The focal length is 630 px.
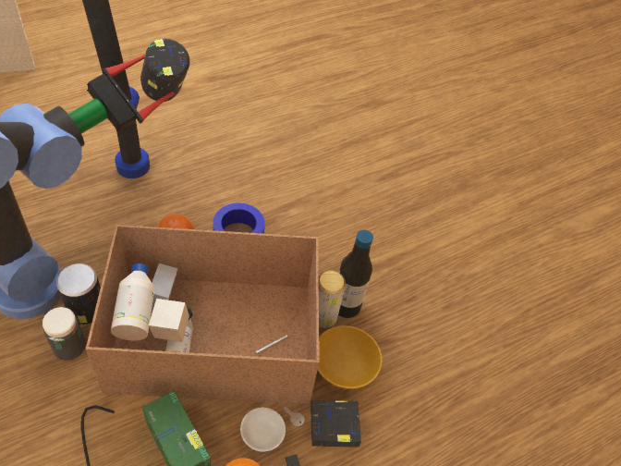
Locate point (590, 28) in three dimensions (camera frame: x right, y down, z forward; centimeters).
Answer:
(87.6, -64.0, 203.9)

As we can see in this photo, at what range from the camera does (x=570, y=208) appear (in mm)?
1544

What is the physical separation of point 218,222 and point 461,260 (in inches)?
21.20

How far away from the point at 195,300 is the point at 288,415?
30.2 centimetres

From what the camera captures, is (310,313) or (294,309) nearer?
(310,313)

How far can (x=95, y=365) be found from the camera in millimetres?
1053

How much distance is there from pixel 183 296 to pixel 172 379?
0.228 meters

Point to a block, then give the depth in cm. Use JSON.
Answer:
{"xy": [164, 282], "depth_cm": 119.6}

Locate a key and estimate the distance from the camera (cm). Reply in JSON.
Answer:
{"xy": [295, 418], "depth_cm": 114.6}

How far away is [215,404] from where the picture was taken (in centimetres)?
115.0

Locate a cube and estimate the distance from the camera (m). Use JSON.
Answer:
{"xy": [169, 320], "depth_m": 1.106}

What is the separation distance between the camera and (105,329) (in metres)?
1.120

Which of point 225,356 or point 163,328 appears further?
point 163,328

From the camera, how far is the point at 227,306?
4.191 ft

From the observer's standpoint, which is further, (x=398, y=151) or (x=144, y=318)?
(x=398, y=151)

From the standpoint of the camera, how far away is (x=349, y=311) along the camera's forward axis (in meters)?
1.272

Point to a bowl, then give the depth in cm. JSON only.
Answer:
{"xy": [348, 357], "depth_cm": 123.3}

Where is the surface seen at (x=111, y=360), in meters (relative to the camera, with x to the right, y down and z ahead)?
(-0.331, 0.212, 1.037)

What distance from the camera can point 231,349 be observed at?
3.996 feet

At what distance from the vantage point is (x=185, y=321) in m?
1.144

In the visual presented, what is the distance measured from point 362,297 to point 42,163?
639 millimetres
